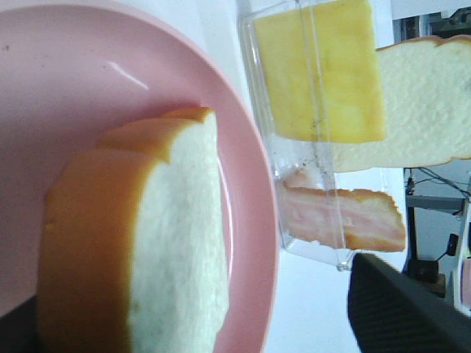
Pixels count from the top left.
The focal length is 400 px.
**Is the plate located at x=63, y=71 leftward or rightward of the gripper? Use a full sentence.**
With the gripper as reference, the plate located at x=63, y=71 sits to the left.

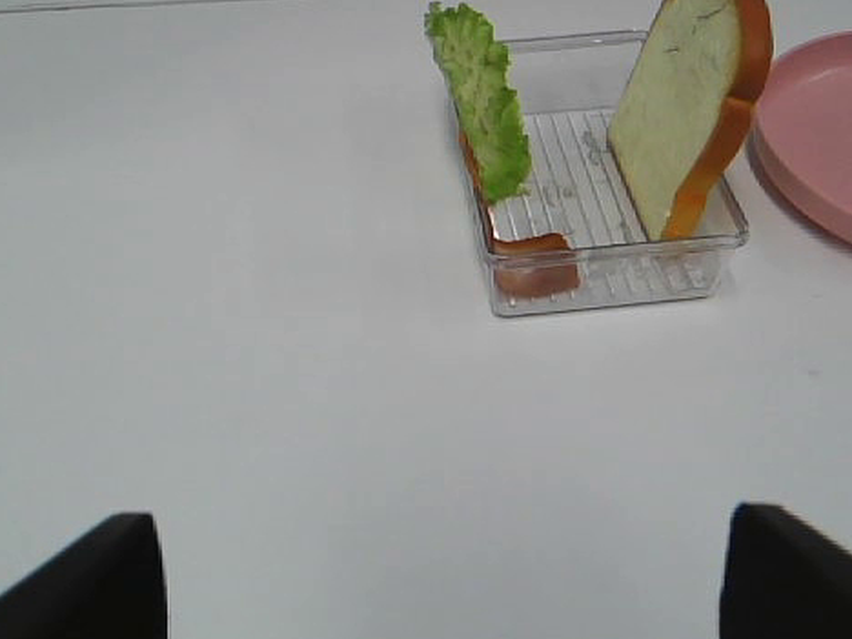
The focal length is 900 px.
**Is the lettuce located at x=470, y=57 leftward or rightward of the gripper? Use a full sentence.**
With the gripper as reference, the lettuce located at x=470, y=57 sits to the right.

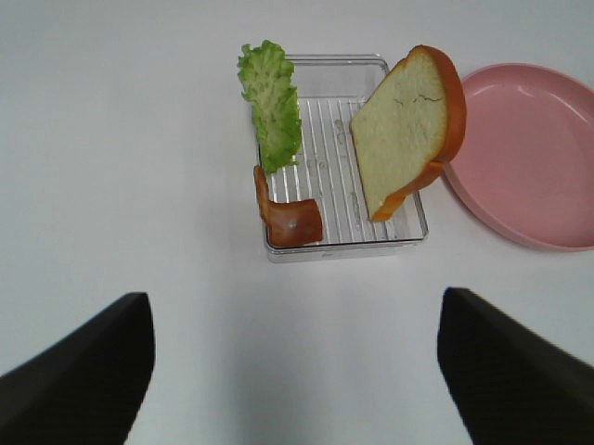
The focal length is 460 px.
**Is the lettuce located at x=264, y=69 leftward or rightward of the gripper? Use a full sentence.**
With the gripper as reference, the lettuce located at x=264, y=69 sits to the left.

